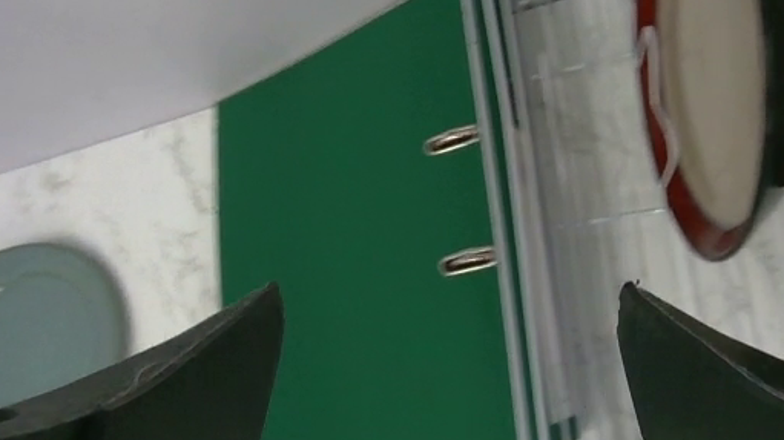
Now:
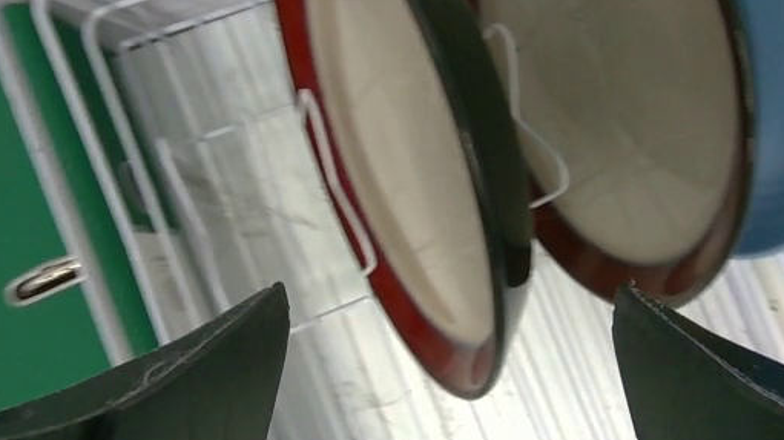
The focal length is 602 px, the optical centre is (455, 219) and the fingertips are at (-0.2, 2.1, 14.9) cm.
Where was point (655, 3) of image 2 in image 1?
out of view
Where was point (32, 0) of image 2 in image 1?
out of view
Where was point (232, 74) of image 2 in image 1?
[590, 32]
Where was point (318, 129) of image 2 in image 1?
[652, 59]
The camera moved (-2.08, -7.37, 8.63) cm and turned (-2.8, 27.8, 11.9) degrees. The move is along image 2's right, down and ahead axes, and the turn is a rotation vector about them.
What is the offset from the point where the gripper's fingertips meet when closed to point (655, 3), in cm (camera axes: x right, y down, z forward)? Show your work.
Match in image 1: out of view, so can't triangulate
Depth by eye ≈ 19.0 cm
Right of the camera = (x - centre x) × depth / focal length = (655 - 455) × 19.0 / 602 = 6.3 cm
Down from the camera = (y - centre y) × depth / focal length = (3 - 219) × 19.0 / 602 = -6.8 cm
Offset = (right, down, depth) - fingertips = (6.3, -6.8, 19.0) - (-0.2, 2.1, 14.9) = (6.5, -8.9, 4.1) cm
If I closed now, would that point be between the fingertips? no
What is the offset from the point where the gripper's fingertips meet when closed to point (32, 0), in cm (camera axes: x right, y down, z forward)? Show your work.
Match in image 1: out of view, so can't triangulate
Depth by eye ≈ 25.8 cm
Right of the camera ≈ -18.4 cm
Down from the camera ≈ -9.5 cm
Offset = (right, down, depth) - fingertips = (-18.4, -9.5, 25.8) - (-0.2, 2.1, 14.9) = (-18.2, -11.6, 10.9) cm
If I closed now, would that point be between the fingertips? no
